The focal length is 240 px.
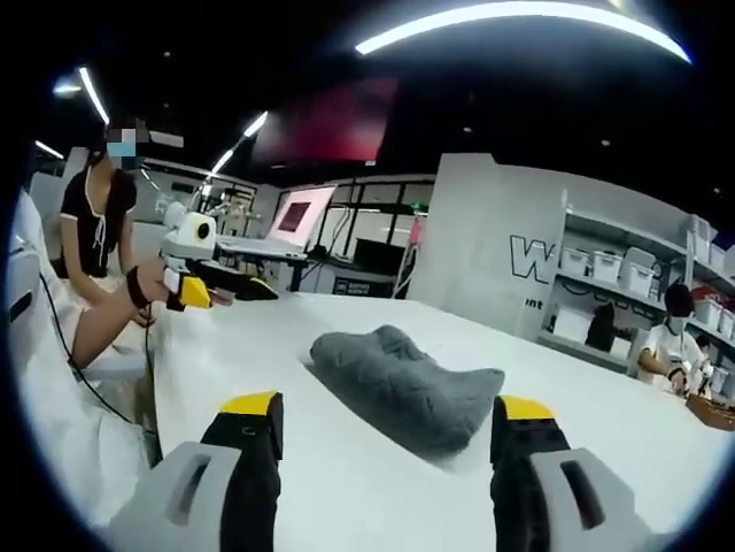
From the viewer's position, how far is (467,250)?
2679 millimetres

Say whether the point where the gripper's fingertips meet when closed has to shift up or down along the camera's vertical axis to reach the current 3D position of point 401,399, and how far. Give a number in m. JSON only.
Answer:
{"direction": "down", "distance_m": 0.045}

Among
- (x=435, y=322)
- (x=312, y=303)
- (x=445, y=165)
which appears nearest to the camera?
(x=312, y=303)

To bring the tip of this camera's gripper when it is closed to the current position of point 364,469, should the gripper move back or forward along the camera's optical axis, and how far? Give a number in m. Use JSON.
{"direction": "forward", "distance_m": 0.029}

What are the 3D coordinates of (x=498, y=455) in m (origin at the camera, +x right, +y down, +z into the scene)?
(0.044, 0.062, 0.065)

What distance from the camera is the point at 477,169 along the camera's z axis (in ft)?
8.68

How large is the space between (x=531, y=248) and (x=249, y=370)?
2.82 meters

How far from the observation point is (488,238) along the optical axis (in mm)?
2591

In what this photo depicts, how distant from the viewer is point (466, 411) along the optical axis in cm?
17.7

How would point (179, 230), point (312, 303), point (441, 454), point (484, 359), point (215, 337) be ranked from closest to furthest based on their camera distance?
point (441, 454)
point (179, 230)
point (215, 337)
point (484, 359)
point (312, 303)

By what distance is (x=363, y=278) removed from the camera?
8.581ft

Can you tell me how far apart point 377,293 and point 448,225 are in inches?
47.16

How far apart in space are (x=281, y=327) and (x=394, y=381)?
0.30m

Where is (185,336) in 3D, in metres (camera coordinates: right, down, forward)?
(-0.277, 0.071, 0.260)

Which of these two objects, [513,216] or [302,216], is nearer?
[302,216]

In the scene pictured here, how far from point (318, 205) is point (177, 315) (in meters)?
0.53

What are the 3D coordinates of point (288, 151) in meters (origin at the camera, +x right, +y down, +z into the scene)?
(-0.317, -0.475, 0.713)

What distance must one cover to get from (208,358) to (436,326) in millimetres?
712

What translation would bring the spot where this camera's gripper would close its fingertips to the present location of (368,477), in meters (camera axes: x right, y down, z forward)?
(-0.020, 0.095, 0.020)

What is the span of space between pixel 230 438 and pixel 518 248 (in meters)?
2.88

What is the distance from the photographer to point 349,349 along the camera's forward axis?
273mm

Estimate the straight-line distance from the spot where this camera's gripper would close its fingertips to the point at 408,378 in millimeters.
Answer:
94

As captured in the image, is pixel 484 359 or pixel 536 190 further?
pixel 536 190

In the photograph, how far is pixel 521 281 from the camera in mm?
2360

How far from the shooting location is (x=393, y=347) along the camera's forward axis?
12.91 inches

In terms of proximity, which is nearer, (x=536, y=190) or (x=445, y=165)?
(x=536, y=190)

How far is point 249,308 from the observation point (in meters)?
0.47
